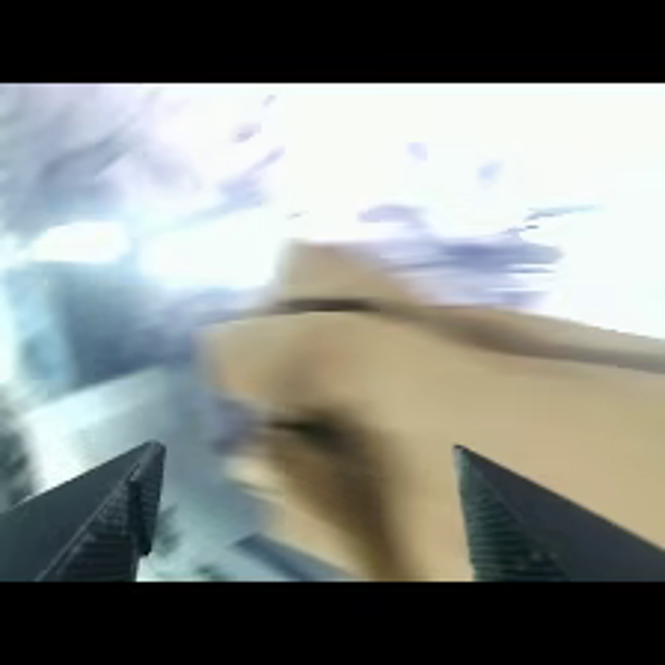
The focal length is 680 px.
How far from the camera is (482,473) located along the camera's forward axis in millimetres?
146

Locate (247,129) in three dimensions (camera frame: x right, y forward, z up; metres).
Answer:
(-0.024, 0.375, 0.132)

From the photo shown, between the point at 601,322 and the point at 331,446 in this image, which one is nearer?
the point at 601,322

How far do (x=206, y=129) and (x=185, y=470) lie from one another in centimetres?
28.7

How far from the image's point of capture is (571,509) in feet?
0.416

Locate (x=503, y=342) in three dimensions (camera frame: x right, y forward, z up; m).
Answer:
(0.089, 0.284, 0.011)

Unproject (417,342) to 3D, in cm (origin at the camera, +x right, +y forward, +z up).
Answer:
(6.0, 32.2, 1.2)

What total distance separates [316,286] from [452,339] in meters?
0.092

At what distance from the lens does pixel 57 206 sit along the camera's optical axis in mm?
631

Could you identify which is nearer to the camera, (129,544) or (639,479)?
(129,544)

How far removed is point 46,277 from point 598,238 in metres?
0.603

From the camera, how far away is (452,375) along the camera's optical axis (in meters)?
0.310

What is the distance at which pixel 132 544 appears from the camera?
14.7 centimetres

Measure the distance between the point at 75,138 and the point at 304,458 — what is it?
0.338 meters

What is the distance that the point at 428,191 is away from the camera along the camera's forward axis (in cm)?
29.0

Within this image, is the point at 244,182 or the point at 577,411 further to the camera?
the point at 244,182

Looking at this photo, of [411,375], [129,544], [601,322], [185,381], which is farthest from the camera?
[185,381]

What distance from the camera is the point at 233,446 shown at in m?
0.499

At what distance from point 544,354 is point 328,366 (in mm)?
129

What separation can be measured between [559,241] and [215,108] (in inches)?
8.84

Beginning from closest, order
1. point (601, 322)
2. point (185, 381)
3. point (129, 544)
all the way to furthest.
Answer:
point (129, 544) < point (601, 322) < point (185, 381)

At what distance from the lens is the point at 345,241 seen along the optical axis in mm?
339

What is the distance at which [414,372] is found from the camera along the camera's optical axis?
328 millimetres
